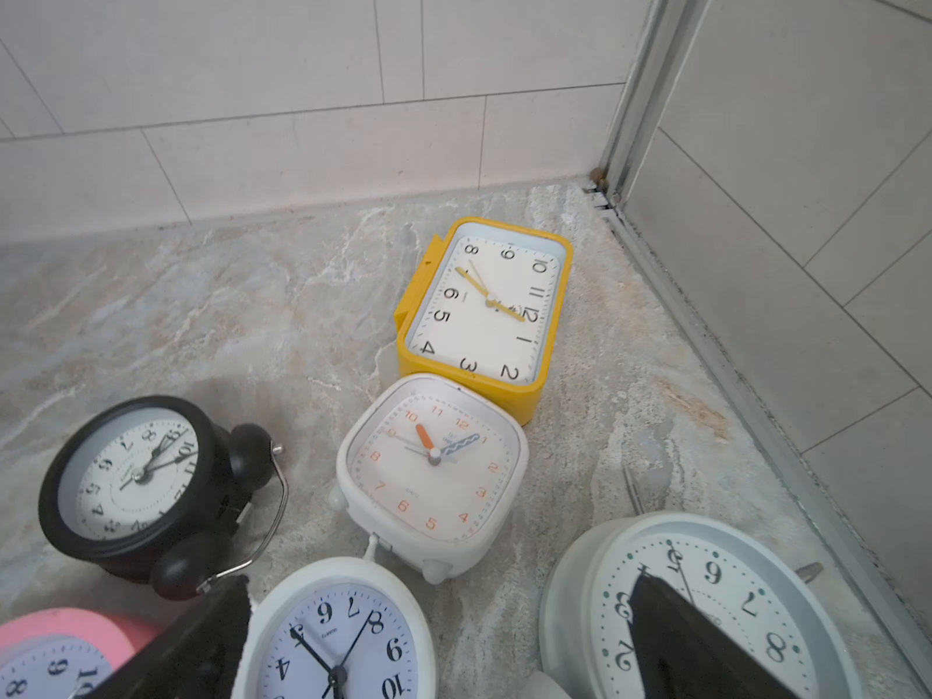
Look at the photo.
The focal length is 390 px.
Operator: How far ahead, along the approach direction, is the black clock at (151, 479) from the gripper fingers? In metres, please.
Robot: 0.091
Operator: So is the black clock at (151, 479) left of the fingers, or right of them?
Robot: left
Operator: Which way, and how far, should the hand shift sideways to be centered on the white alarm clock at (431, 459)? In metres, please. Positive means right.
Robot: -0.007
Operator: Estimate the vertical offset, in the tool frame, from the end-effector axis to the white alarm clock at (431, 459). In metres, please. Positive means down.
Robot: 0.049
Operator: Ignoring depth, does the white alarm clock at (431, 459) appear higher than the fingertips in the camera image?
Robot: yes
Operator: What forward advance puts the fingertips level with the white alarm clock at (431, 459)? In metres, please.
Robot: 0.107
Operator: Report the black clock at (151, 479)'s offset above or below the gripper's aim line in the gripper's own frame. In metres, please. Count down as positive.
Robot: 0.048
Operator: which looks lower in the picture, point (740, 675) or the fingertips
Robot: point (740, 675)
